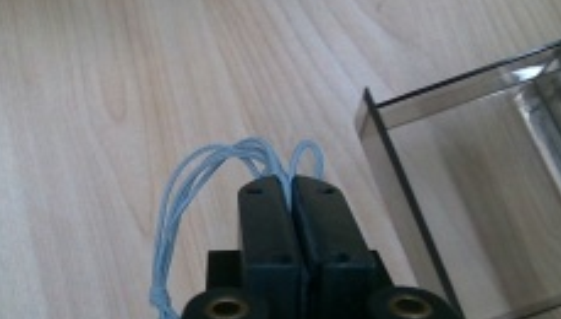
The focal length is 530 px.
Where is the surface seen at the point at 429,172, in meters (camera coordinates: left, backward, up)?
(-0.059, -0.218, -0.006)

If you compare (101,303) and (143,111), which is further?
(143,111)

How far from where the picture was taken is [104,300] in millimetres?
188

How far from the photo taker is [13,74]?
212 millimetres

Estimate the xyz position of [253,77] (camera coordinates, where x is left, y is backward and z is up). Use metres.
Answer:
(0.012, -0.223, 0.034)

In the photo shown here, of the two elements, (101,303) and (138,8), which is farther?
(138,8)

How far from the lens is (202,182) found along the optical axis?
20.4cm

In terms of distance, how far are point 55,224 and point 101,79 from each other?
0.062m

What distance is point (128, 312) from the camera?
18.8 cm

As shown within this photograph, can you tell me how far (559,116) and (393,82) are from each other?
6.5 cm

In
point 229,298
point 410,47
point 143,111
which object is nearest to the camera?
point 229,298

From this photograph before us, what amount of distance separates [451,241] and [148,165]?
122 mm

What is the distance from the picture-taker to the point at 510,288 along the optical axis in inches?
8.15

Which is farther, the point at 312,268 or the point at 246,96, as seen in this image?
the point at 246,96

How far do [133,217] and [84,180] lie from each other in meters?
0.024

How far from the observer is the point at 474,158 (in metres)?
0.223

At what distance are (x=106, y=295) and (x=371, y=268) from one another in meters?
0.139

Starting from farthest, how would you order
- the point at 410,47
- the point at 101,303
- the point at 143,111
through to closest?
the point at 410,47 > the point at 143,111 > the point at 101,303

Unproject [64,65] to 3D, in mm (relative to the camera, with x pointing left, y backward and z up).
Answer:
(89, -216, 39)

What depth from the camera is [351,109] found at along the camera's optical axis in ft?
0.733

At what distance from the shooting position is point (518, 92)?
235 millimetres

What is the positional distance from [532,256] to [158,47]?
6.76 inches

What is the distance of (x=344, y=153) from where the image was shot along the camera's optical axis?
21.7cm
